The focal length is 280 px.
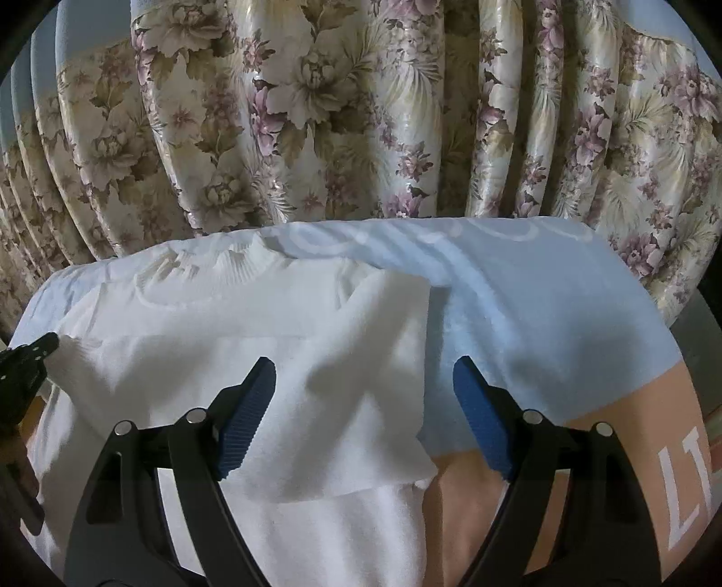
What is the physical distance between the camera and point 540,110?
30.7 centimetres

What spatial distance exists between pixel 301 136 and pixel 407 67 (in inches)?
7.32

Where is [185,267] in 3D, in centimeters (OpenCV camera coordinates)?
(-19.6, -2.4, 26.6)

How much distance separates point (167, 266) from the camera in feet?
0.873

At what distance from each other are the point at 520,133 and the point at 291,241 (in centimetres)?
40.5

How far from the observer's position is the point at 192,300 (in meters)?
0.228

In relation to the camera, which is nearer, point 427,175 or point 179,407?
point 179,407

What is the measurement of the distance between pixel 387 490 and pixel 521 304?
17.5 cm

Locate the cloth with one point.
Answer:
[563,325]

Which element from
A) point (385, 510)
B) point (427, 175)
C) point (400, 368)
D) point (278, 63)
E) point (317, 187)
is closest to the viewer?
point (385, 510)

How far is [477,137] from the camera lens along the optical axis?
0.378m

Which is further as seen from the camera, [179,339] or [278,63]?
[278,63]

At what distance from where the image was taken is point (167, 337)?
20.0 cm

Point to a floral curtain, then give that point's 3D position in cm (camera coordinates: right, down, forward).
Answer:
(361, 113), at (0.0, -30.1, 41.0)

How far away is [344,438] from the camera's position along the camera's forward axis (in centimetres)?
14.0

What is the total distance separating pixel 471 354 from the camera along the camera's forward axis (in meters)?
0.179

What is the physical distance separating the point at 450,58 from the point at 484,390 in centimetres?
46.3

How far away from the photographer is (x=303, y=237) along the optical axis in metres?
0.289

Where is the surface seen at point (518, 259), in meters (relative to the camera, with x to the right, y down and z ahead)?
(0.156, -0.029, 0.244)
